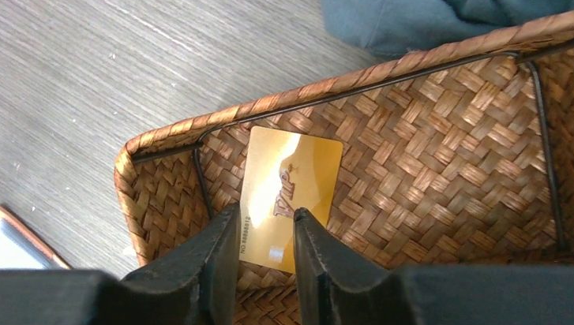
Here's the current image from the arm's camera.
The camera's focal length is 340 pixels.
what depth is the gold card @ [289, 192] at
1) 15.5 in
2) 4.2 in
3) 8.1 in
3) 8.1 in
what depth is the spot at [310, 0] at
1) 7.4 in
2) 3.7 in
1) 7.4 in
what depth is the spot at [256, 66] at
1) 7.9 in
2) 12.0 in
1) 7.9 in
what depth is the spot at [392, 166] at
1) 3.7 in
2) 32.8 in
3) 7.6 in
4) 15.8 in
3) 7.6 in
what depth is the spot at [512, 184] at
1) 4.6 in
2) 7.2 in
2) 7.2 in
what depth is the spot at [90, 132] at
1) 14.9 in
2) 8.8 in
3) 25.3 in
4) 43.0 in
2) 8.8 in
